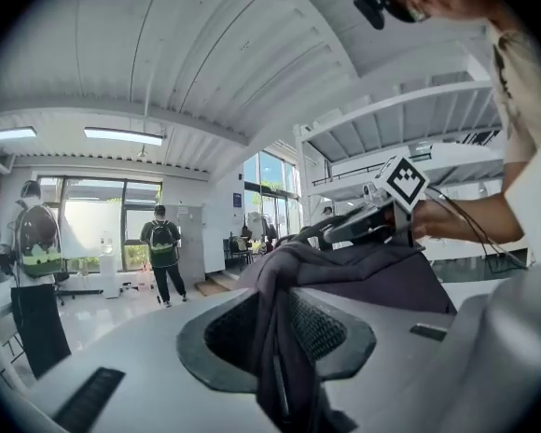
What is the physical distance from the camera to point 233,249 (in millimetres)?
3501

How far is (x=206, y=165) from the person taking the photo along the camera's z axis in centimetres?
334.7

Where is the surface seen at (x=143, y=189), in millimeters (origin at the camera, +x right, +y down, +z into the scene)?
(-3249, -712, 2865)

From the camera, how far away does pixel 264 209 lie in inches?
209.19

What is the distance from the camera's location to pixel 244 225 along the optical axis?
446.4 cm

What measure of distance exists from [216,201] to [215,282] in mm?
2212

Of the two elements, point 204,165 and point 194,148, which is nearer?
point 194,148

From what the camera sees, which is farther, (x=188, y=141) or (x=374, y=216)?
(x=188, y=141)

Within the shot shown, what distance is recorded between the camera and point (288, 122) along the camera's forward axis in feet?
5.749

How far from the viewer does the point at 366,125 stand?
80.0 centimetres

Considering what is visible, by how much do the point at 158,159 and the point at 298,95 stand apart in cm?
318.1

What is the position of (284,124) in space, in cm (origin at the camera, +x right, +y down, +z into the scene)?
(20.2, -130.2, 179.7)

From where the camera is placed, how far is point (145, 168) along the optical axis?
263.5cm

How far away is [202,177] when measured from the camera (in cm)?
362.3

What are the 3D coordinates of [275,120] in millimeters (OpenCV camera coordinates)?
(77, -1454, 1916)

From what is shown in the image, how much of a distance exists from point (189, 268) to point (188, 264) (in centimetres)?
9.2

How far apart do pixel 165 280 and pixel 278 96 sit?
3324 mm

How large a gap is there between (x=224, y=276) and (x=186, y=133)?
3162 mm

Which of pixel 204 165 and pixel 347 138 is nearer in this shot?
pixel 347 138

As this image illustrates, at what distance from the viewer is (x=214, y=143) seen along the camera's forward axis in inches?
98.16

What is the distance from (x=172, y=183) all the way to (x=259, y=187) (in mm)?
3030

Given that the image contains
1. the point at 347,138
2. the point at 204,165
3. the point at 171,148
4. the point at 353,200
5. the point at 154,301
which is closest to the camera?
the point at 347,138

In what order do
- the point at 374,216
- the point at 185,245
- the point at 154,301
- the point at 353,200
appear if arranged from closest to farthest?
the point at 374,216 → the point at 353,200 → the point at 154,301 → the point at 185,245
